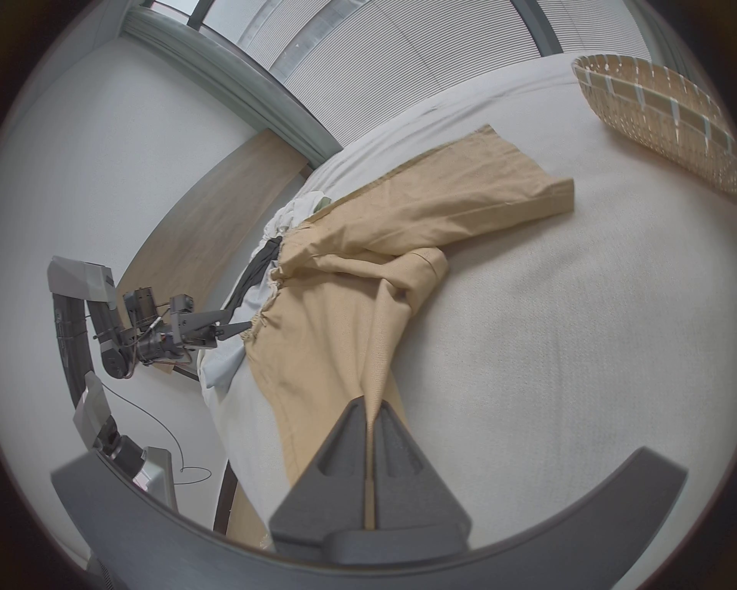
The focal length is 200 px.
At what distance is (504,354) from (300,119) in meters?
1.483

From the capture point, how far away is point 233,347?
0.391m

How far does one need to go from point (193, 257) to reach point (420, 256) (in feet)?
3.390

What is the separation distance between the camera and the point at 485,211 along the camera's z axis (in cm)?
12.9

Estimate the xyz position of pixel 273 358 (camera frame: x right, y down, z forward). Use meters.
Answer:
(-0.130, 0.086, 0.253)

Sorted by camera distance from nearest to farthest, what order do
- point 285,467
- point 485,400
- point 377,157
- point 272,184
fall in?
1. point 485,400
2. point 285,467
3. point 377,157
4. point 272,184

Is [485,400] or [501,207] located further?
[501,207]

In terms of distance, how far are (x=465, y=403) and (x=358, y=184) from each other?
47.2cm

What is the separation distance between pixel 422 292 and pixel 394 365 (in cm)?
6.0

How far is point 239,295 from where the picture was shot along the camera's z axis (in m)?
0.477

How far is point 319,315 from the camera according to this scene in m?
0.227

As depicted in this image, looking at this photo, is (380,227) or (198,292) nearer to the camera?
(380,227)

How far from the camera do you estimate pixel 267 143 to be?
3.301 feet

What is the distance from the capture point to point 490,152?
0.609 ft

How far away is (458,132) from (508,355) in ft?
1.226

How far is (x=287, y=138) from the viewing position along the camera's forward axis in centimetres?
105.4

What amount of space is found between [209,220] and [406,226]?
42.15 inches

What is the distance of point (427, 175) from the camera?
0.831 ft

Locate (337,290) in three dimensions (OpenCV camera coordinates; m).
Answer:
(-0.031, -0.005, 0.205)

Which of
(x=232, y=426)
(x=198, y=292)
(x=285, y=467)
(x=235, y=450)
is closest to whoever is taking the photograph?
(x=285, y=467)

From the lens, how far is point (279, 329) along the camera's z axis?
29.6 cm

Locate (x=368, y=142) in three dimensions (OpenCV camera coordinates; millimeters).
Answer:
(4, -630, 695)

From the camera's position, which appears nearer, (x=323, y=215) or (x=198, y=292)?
(x=323, y=215)
